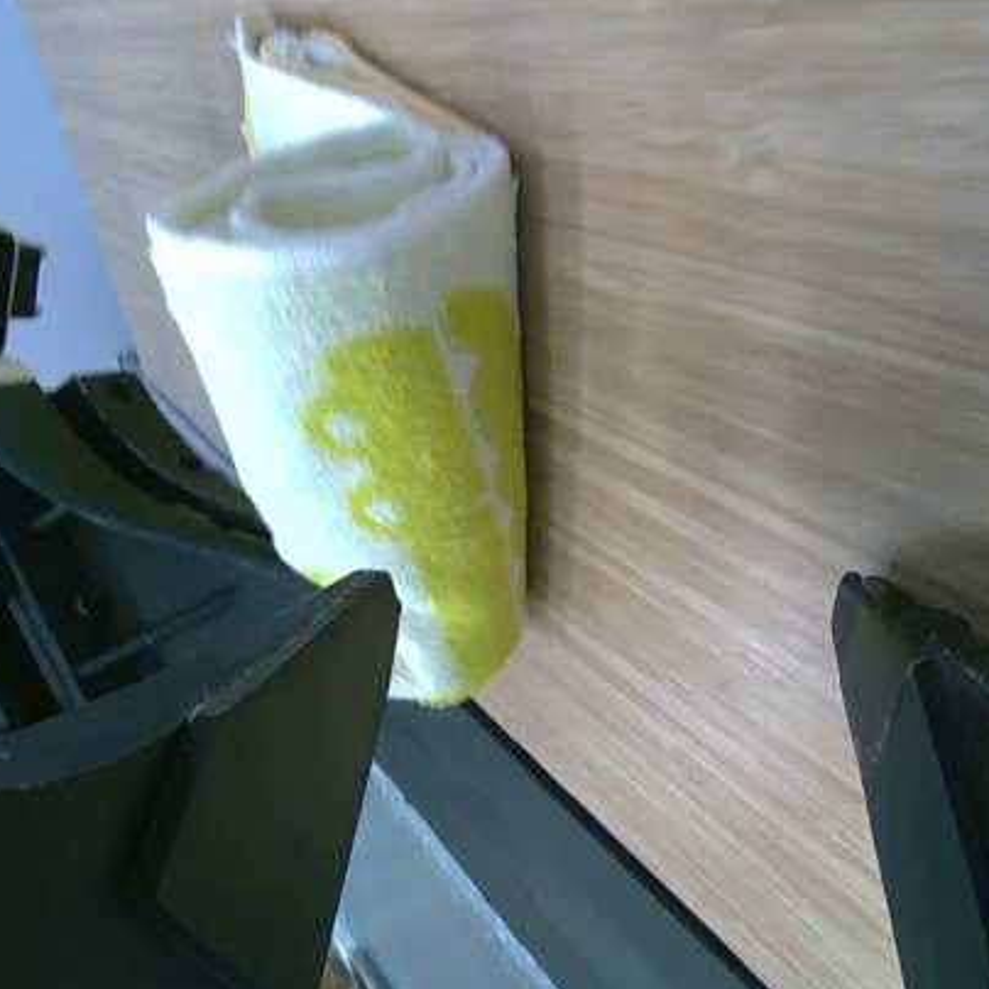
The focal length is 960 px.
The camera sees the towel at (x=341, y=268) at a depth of 0.166 meters.
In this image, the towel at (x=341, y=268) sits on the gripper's left.
